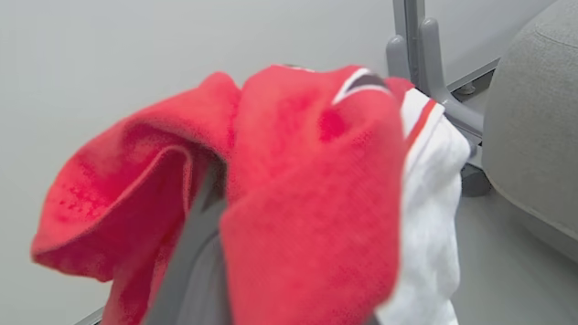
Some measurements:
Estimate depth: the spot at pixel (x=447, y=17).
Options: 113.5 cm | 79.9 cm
79.9 cm
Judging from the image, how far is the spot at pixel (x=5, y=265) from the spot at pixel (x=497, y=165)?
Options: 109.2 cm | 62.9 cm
62.9 cm
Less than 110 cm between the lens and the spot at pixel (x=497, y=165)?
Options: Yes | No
Yes
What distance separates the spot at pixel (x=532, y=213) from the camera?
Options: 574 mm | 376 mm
574 mm
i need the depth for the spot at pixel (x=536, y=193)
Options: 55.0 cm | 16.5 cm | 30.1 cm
55.0 cm
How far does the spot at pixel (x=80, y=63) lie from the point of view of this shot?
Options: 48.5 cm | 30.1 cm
48.5 cm
